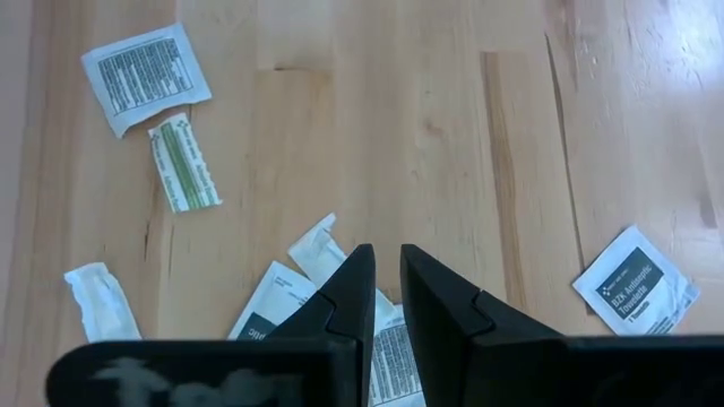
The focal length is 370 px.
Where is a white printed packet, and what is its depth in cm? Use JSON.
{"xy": [144, 74], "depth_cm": 19.7}
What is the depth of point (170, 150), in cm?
19.2
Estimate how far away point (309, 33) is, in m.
0.212
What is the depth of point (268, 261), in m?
0.186
